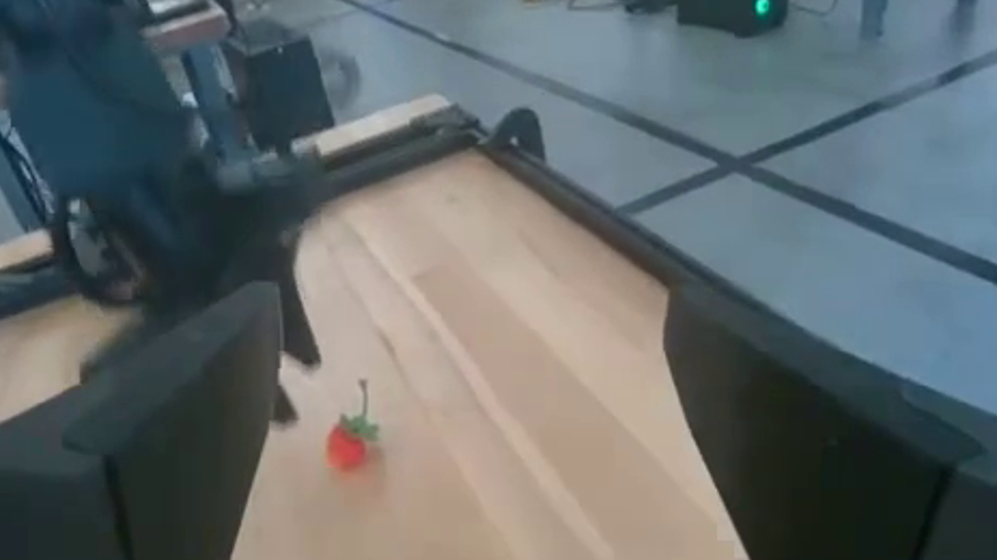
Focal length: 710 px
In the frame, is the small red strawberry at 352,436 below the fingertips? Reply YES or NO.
YES

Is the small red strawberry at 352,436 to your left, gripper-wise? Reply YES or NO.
YES

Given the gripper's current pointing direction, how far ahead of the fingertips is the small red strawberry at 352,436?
252mm

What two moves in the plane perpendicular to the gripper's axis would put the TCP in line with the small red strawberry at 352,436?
left by 43mm, down by 211mm

